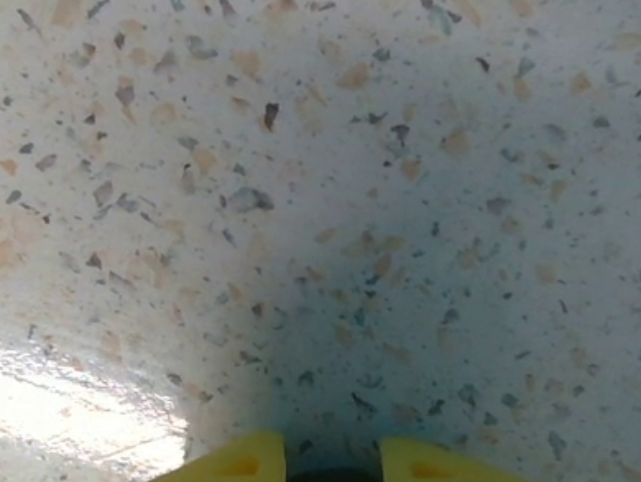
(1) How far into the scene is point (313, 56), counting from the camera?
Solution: about 8.6 cm
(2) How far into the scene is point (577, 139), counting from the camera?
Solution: about 8.6 cm
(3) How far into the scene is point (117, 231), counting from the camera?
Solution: about 9.1 cm
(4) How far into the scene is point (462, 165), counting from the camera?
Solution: about 8.7 cm
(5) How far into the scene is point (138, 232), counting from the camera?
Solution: about 9.1 cm
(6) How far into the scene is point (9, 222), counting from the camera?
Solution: about 9.2 cm
